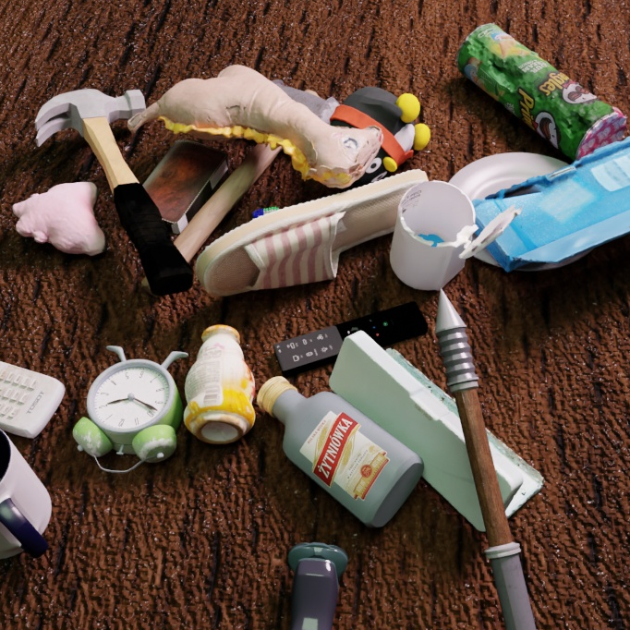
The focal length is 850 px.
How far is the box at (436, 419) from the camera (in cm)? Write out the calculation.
Edge pixels: (339, 352), (519, 509)
Real size across the line of sight ≈ 21.0 cm
Size in the image = √((519 − 339)² + (509 − 352)²) = 239 px
Distance = focal length × real size / size in the image = 850 × 21.0 / 239 = 74.7 cm
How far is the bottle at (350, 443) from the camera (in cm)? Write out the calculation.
Edge pixels: (261, 385), (405, 500)
Real size across the line of sight ≈ 16.0 cm
Size in the image = √((405 − 261)² + (500 − 385)²) = 184 px
Distance = focal length × real size / size in the image = 850 × 16.0 / 184 = 73.9 cm
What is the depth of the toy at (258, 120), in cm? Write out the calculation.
Edge pixels: (164, 92), (377, 152)
Real size across the line of sight ≈ 23.3 cm
Size in the image = √((377 − 164)² + (152 − 92)²) = 221 px
Distance = focal length × real size / size in the image = 850 × 23.3 / 221 = 89.6 cm
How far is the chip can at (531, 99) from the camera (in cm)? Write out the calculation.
Edge pixels: (469, 34), (622, 139)
Real size across the line of sight ≈ 21.8 cm
Size in the image = √((622 − 469)² + (139 − 34)²) = 186 px
Distance = focal length × real size / size in the image = 850 × 21.8 / 186 = 99.6 cm
